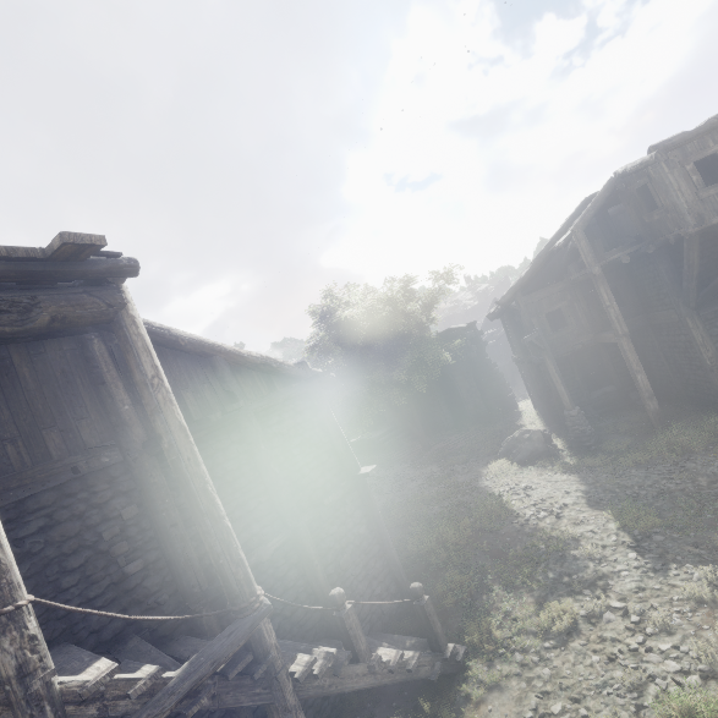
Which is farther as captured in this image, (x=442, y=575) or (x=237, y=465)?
(x=442, y=575)

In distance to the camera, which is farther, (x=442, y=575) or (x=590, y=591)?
(x=442, y=575)

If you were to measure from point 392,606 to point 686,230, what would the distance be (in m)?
14.6

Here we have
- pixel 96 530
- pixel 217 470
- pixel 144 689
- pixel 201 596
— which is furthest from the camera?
pixel 217 470

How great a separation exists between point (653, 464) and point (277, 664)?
13.2 metres

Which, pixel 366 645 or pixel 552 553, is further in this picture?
pixel 552 553

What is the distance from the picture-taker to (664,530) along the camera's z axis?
9.91 metres

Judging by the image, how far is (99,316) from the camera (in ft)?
17.9

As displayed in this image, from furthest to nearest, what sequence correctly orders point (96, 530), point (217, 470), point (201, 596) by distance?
1. point (217, 470)
2. point (201, 596)
3. point (96, 530)

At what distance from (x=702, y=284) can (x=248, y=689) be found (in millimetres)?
18362

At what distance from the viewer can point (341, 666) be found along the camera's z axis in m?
6.17

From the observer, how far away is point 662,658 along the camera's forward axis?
22.5 feet

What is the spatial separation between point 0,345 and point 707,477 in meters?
17.0

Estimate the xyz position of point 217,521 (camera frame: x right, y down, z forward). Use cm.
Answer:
(-204, 232, 560)

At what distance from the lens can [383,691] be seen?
27.6 ft

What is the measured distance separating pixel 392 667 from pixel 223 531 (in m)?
3.93

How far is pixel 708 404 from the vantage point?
15798 mm

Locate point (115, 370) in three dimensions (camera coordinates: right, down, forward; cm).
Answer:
(-463, 21, 731)

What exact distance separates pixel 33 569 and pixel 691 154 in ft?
64.6

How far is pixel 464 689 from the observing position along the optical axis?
7.69 metres

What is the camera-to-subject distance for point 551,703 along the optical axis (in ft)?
22.5

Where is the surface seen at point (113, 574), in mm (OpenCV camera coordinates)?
(-3994, 3485, 6336)

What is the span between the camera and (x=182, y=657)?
5.85m
